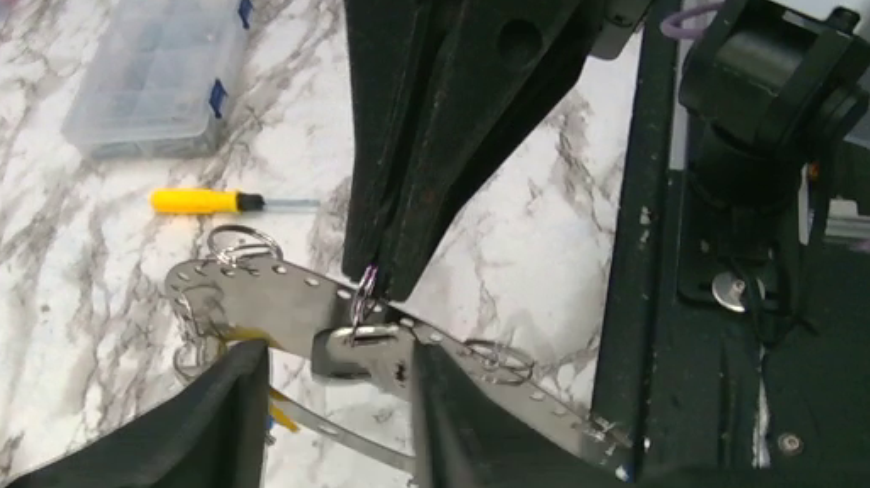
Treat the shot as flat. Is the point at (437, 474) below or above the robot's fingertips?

Below

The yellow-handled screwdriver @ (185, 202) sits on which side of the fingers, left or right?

Left

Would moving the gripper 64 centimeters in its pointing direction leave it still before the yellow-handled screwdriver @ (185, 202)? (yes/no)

No

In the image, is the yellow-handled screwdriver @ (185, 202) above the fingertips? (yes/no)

Yes

